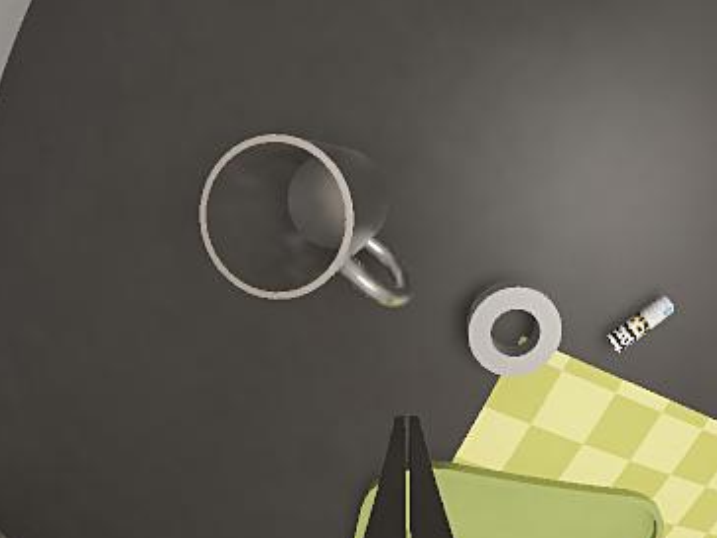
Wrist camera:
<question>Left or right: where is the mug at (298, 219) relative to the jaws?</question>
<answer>left</answer>
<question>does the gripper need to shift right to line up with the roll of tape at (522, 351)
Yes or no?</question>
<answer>yes</answer>
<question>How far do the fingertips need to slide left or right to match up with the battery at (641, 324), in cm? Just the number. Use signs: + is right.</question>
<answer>15.8</answer>
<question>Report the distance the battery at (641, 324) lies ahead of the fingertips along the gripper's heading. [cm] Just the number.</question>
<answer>15.5</answer>
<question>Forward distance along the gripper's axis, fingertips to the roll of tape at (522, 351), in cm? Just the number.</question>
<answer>15.6</answer>
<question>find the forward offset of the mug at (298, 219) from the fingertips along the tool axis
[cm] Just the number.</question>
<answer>20.1</answer>
